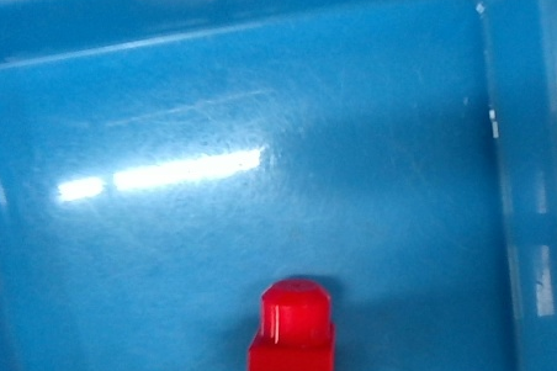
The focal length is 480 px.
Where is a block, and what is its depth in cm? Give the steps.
Location: (291, 362)
Edge pixels: (248, 359), (334, 363)
Apparent span = sqrt((334 - 248)^2 + (363 - 359)^2) = 86 px
Real span: about 3.1 cm
Depth = focal length * real span / apparent span = 480 * 3.1 / 86 = 17.3 cm
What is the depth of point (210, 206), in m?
0.194
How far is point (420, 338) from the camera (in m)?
0.204
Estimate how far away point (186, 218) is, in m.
0.195
